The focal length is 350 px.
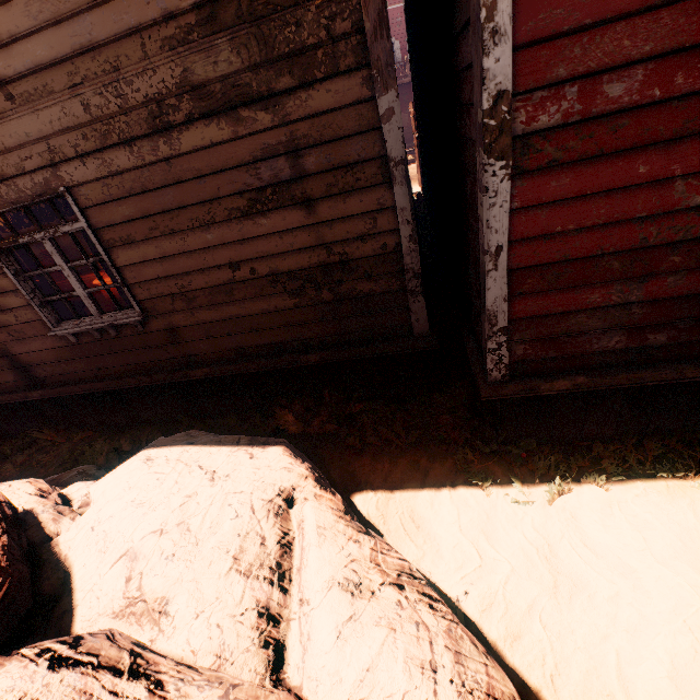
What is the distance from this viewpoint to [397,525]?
331 cm

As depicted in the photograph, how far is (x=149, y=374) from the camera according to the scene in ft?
15.7

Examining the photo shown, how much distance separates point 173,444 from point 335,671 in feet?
9.11

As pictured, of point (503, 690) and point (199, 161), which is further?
point (199, 161)

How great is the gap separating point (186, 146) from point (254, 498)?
3.17 metres

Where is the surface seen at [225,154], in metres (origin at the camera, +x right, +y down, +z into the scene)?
(-1.14, -1.79, 3.20)

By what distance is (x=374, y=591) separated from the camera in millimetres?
2268

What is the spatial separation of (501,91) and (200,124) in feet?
8.20

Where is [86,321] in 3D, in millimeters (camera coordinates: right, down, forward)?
(-3359, -370, 4469)

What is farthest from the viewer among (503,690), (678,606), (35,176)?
(35,176)

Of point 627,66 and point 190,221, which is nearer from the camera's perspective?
point 627,66

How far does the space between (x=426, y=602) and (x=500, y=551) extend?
41.8 inches

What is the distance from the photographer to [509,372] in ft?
10.1

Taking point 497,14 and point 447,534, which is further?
point 447,534

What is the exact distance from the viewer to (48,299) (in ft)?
14.5

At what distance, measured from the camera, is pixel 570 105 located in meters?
2.01

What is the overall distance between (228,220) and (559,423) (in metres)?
3.91

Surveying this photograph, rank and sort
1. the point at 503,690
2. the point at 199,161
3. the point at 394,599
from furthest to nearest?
the point at 199,161 → the point at 394,599 → the point at 503,690

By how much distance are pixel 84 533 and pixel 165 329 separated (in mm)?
2346

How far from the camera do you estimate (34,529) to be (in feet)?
9.62

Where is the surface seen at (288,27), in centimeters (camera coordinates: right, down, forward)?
(-47, -244, 265)

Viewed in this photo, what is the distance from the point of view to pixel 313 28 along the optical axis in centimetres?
264

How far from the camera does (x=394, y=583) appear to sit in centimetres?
230
